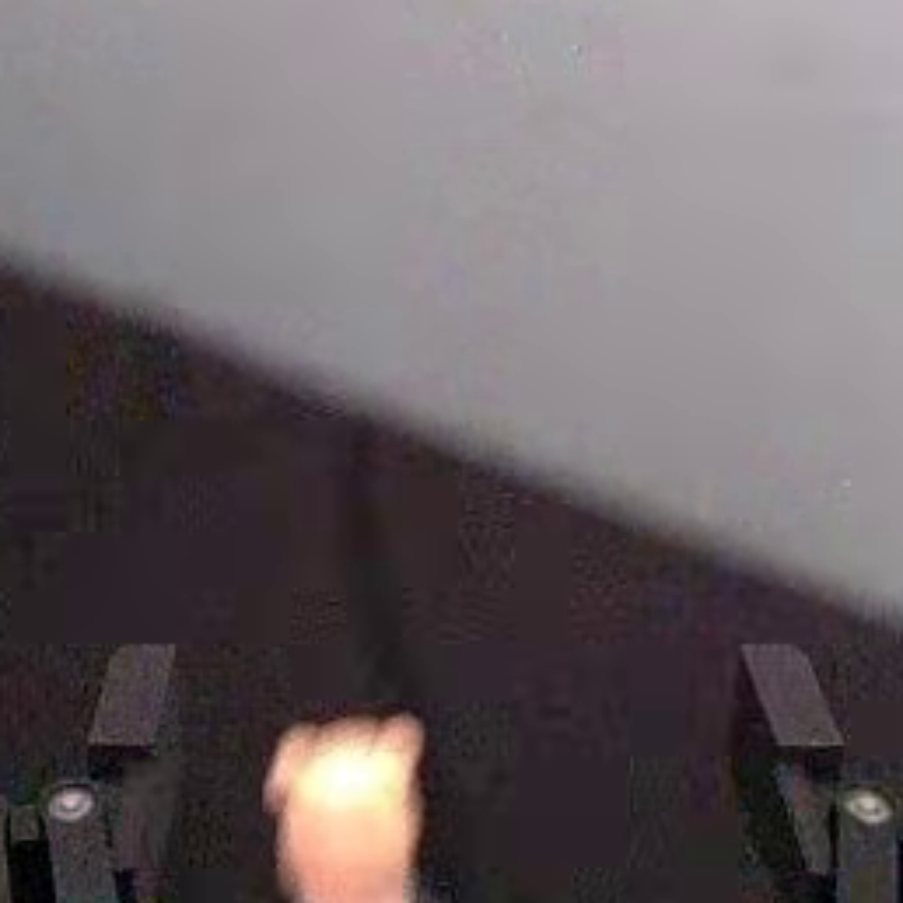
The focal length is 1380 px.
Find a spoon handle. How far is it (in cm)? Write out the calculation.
Position in the image: (348, 834)
Opposite edges: (278, 848), (418, 848)
Apparent span = 418 - 278 = 140 px
True span ≈ 2.0 cm
Distance = focal length · true span / apparent span = 1380 · 2.0 / 140 = 19.7 cm
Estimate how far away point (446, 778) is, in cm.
38.9
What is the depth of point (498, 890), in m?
0.358
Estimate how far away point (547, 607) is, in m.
0.454
